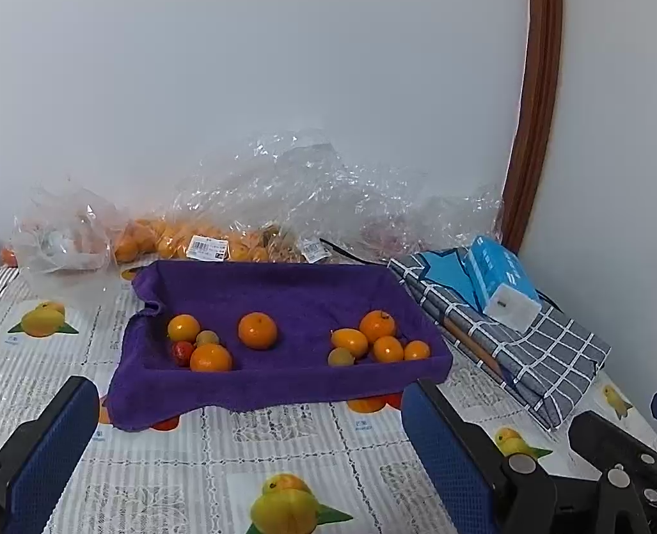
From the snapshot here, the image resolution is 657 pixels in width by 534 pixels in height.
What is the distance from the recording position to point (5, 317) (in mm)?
352

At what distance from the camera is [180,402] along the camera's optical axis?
320 millimetres

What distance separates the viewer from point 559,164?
2.336 feet

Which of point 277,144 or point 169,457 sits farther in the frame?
point 277,144

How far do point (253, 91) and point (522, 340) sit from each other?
1.822 feet

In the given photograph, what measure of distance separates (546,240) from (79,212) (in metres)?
0.86

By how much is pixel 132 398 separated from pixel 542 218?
0.83 meters

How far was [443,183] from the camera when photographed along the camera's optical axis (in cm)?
76.6

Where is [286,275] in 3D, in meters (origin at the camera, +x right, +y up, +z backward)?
(-0.057, -0.011, -0.533)

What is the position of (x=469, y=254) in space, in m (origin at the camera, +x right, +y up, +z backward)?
(0.244, 0.021, -0.648)

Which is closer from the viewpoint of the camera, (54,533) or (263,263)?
(54,533)

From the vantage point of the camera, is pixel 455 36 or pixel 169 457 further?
pixel 455 36

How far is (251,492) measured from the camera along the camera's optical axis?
0.27 metres

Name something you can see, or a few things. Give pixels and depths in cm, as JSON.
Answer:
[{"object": "small red fruit", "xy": [183, 352], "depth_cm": 36.3}, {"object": "folded checked cloth", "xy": [513, 346], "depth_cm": 47.9}, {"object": "purple towel", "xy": [276, 285], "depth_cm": 52.9}, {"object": "greenish fruit", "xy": [340, 358], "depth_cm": 40.6}, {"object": "blue tissue pack", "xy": [503, 282], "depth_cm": 51.1}]

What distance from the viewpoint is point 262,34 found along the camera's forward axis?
0.53 meters

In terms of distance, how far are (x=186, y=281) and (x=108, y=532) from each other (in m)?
0.33

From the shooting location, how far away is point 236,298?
19.43 inches

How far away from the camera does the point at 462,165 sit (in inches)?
30.01
